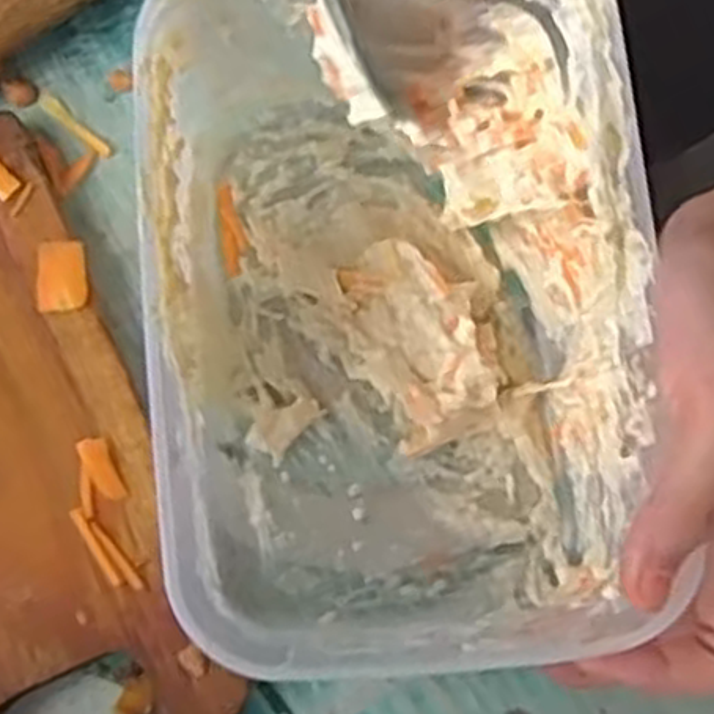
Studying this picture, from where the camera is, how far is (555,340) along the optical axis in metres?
0.369

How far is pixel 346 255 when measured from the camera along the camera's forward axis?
36.8 centimetres

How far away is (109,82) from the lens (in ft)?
1.273

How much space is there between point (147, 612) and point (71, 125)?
17.2 cm

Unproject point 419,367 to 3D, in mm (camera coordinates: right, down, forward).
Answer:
(20, 3, 355)

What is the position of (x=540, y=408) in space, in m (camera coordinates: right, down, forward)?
(0.060, 0.017, 0.368)

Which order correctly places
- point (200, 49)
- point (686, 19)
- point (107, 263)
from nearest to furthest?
point (200, 49) → point (107, 263) → point (686, 19)

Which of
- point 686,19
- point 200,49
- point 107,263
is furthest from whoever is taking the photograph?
point 686,19

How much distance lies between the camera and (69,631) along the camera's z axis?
33.6 centimetres

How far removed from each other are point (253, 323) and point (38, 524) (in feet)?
0.316

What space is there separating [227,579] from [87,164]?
0.500 ft

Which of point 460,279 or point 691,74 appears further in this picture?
point 691,74

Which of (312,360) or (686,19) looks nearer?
(312,360)

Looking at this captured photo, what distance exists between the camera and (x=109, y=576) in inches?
13.27

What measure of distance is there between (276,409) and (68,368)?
0.069 m

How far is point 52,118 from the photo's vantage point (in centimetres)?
38.5

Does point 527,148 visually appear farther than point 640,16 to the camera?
No

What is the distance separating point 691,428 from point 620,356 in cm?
5.5

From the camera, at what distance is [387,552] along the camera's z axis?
35.6 centimetres

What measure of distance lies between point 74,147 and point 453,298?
0.475 ft

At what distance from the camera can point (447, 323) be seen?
354 millimetres

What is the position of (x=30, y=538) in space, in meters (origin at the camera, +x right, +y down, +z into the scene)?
(-0.103, 0.058, 0.341)

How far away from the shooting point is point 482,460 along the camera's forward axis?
36.2 cm
